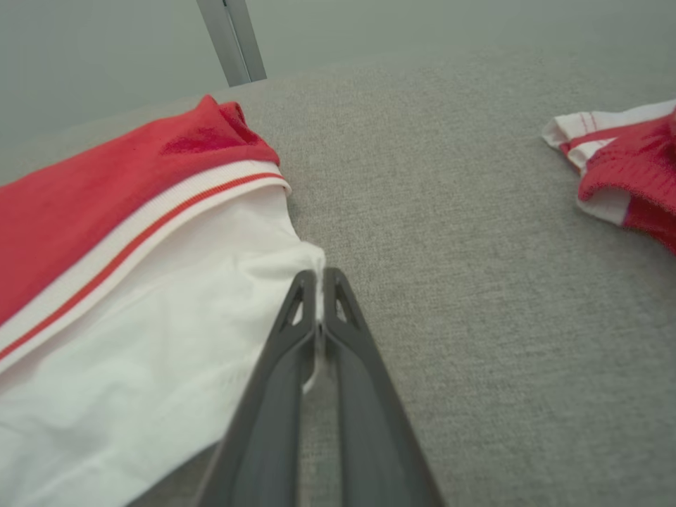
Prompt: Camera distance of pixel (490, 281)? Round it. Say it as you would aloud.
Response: five inches

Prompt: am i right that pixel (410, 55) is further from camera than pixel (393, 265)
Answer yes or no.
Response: yes

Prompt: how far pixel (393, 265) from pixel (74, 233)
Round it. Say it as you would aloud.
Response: five inches

